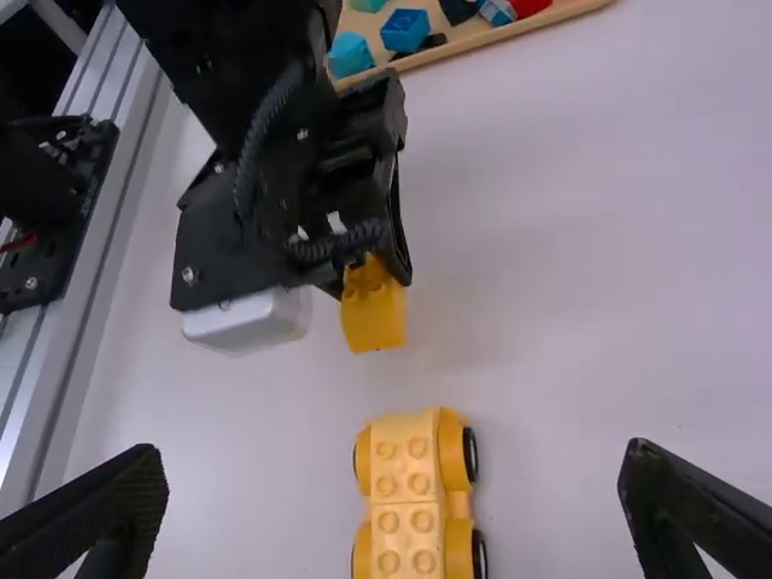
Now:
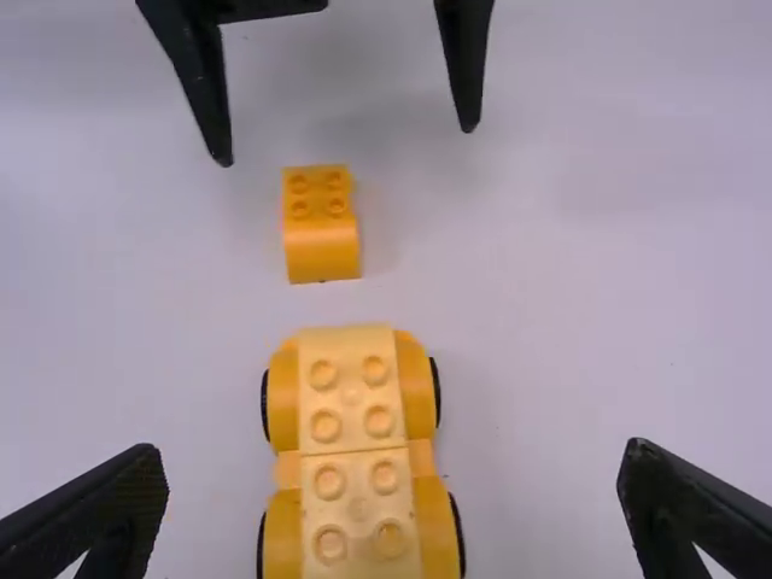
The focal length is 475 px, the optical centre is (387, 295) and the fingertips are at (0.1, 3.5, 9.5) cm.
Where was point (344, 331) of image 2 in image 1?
[400, 417]
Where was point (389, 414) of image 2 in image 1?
[424, 479]
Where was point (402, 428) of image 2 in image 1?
[434, 488]
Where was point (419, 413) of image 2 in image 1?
[454, 473]
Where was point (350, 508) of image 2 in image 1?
[400, 539]
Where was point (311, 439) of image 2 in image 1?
[377, 493]
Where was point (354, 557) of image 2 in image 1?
[401, 571]
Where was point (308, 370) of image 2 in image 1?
[375, 448]
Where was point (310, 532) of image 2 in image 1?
[376, 554]
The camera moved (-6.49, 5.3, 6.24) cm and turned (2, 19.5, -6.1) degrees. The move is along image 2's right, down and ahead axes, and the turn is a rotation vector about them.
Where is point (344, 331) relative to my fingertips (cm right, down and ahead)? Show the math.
Match in image 1: (400, 417)
Lens distortion: small
Corrected for the turn = (400, 417) rotated by (-2, -19.5, 6.1) degrees = (218, 434)
Parallax in x = 218 - 344 = -126 px
Pixels from centre = 218 - 387 = -169 px
Depth = (focal length × move right - pixels from centre × move ahead) / parallax = (475 × (-6.49) - (-169) × 6.24) / (-126) = (-3082.75 - (-1054.56)) / (-126) = -2028.19 / (-126) = 16.1 cm
Right of the camera = (x - centre x) × depth / focal length = (344 - 387) × 16.1 / 475 = -1.5 cm
Down from the camera = (y - centre y) × depth / focal length = (331 - 295) × 16.1 / 475 = 1.2 cm
From the fingertips = (right, down, depth) - fingertips = (-1.5, 1.2, 16.1) - (0.1, 3.5, 9.5) = (-1.6, -2.3, 6.6) cm
Between the fingers? no
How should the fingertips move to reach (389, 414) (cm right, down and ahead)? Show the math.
Match in image 1: (424, 479)
Lens distortion: small
Corrected for the turn = (424, 479) rotated by (-2, -19.5, 6.1) degrees = (237, 500)
Parallax in x = 237 - 389 = -152 px
Pixels from centre = 237 - 387 = -150 px
Depth = (focal length × move right - pixels from centre × move ahead) / parallax = (475 × (-6.49) - (-150) × 6.24) / (-152) = (-3082.75 - (-936)) / (-152) = -2146.75 / (-152) = 14.1 cm
Right of the camera = (x - centre x) × depth / focal length = (389 - 387) × 14.1 / 475 = 0.1 cm
Down from the camera = (y - centre y) × depth / focal length = (414 - 295) × 14.1 / 475 = 3.5 cm
From the fingertips = (right, down, depth) - fingertips = (0.1, 3.5, 14.1) - (0.1, 3.5, 9.5) = (0.0, 0.0, 4.6) cm
Between the fingers? no
